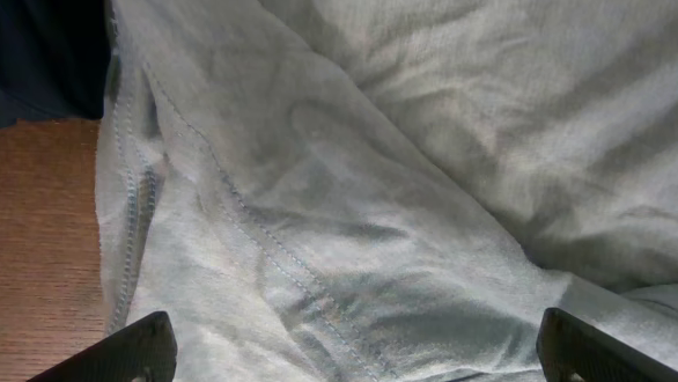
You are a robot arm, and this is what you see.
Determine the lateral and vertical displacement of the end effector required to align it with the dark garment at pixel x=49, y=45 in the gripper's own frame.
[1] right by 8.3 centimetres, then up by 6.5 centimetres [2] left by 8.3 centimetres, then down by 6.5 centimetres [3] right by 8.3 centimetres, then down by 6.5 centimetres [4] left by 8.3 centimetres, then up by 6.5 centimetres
4
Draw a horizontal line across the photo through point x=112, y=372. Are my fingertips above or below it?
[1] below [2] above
2
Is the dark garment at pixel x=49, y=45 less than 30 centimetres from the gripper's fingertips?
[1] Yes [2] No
1
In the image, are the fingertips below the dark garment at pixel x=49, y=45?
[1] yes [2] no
1
